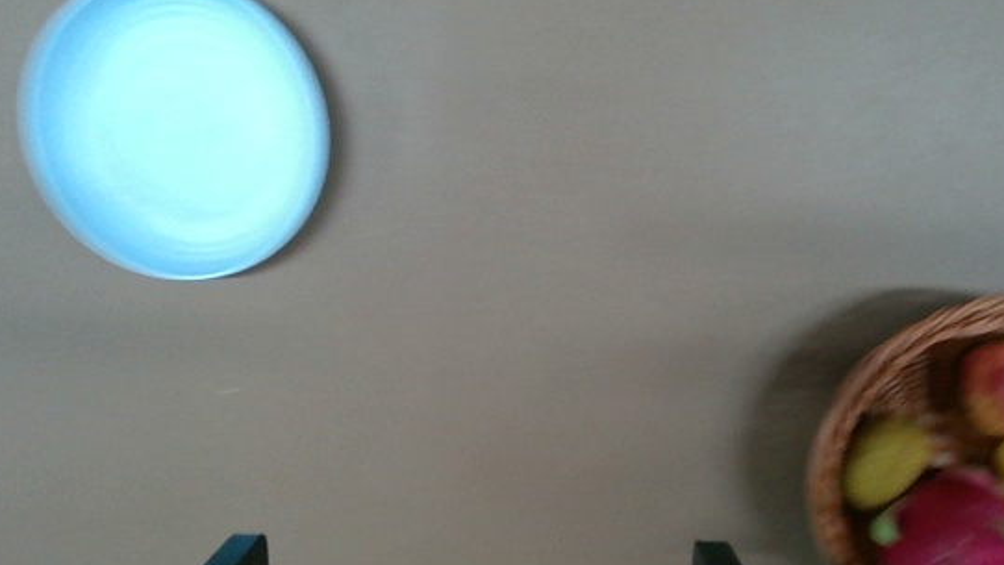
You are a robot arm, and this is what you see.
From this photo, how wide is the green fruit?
4.8 cm
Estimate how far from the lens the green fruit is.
47.1 cm
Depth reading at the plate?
48.8 cm
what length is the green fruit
6.8 cm
